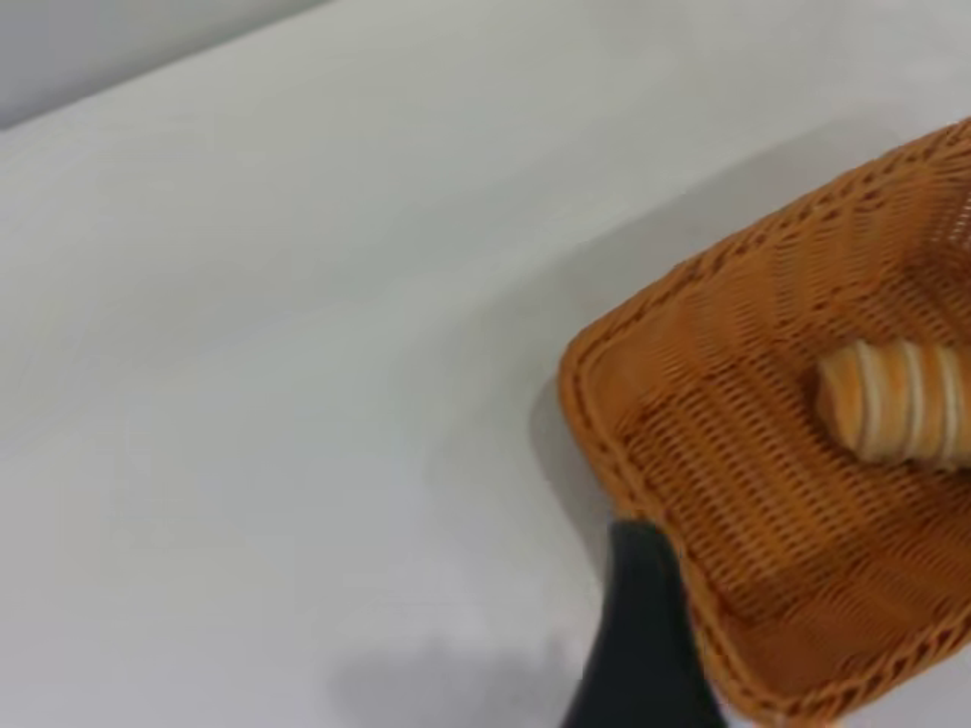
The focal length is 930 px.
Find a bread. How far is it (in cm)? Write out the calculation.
Position in the image: (895, 401)
Endpoints: (893, 343), (893, 461)
Apparent size = 461 - 343 = 118 px
Real size ≈ 6.2 cm
Distance = focal length × real size / apparent size = 930 × 6.2 / 118 = 48.9 cm
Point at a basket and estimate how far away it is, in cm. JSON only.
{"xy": [824, 560], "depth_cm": 48.7}
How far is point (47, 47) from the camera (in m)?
0.580
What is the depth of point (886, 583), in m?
0.462
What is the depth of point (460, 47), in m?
0.594
